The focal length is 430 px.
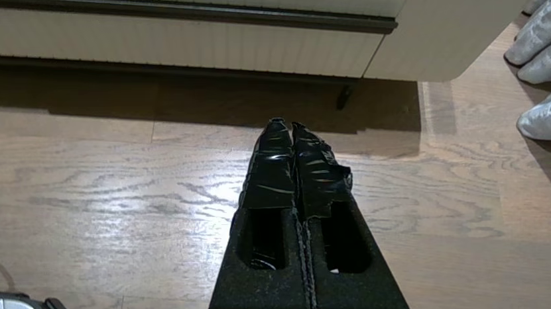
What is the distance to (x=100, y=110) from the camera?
2.488 feet

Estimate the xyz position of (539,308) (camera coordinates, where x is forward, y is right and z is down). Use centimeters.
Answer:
(70.1, 42.1, 24.8)

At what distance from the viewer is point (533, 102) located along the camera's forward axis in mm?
847

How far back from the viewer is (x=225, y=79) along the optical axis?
0.802m

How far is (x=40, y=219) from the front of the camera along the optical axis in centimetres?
68.1

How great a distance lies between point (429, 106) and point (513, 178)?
0.633 ft

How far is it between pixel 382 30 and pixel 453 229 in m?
0.379

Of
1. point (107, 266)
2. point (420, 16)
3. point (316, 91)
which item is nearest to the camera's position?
point (420, 16)

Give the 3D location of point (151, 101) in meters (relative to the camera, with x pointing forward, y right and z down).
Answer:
(0.774, -0.230, -0.097)

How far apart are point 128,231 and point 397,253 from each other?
1.462 feet

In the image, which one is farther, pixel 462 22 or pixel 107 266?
pixel 107 266

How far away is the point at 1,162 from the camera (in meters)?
0.708

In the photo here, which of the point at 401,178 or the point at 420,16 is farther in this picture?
the point at 401,178

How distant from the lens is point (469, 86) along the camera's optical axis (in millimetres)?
844

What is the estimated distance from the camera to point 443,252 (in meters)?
0.724

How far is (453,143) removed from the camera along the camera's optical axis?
2.619 ft

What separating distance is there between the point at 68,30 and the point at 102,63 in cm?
11.6

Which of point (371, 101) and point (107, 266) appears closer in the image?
point (107, 266)

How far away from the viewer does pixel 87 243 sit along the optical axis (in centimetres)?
67.5

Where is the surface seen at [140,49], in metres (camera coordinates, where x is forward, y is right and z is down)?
(0.632, -0.203, -0.157)

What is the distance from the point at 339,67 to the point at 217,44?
190mm

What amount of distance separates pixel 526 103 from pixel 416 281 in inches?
16.52

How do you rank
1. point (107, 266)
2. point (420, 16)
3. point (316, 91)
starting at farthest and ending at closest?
1. point (316, 91)
2. point (107, 266)
3. point (420, 16)
